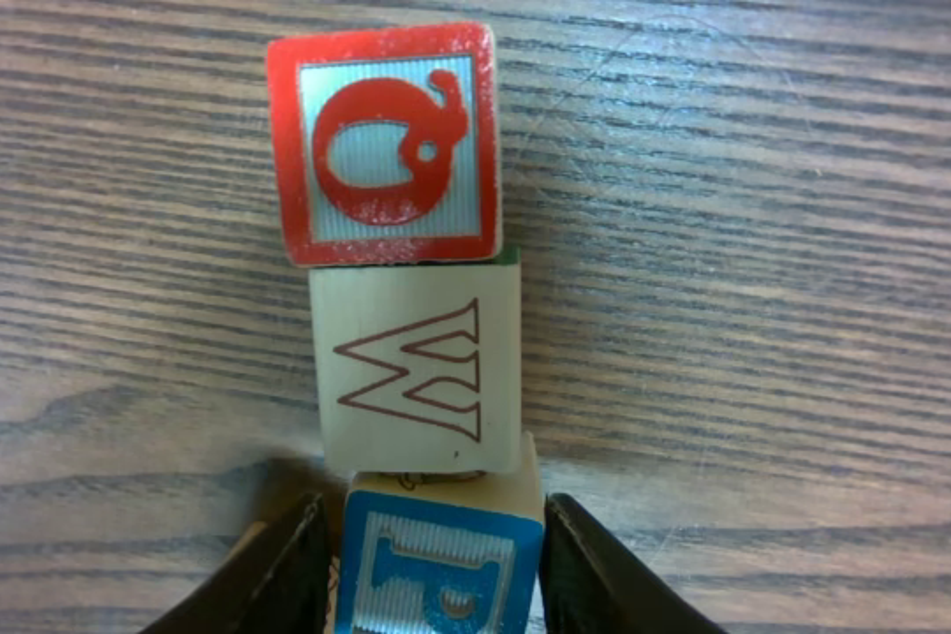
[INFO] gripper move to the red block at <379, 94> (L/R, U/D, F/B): left: 1 cm, then up: 7 cm, then forward: 1 cm
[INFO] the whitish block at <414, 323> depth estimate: 8 cm
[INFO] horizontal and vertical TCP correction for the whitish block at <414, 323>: left: 0 cm, then up: 4 cm
